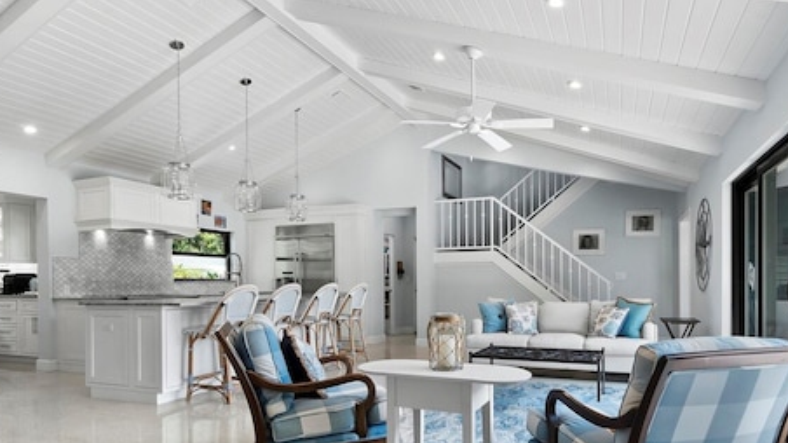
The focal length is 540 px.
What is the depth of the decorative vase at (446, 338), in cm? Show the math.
Edge pixels: (444, 313), (447, 371)
Physical size ≈ 29.3 cm
Apparent size = √((447 - 444)² + (371 - 313)²) = 58 px
Depth = focal length · physical size / apparent size = 540 · 29.3 / 58 = 272.8 cm
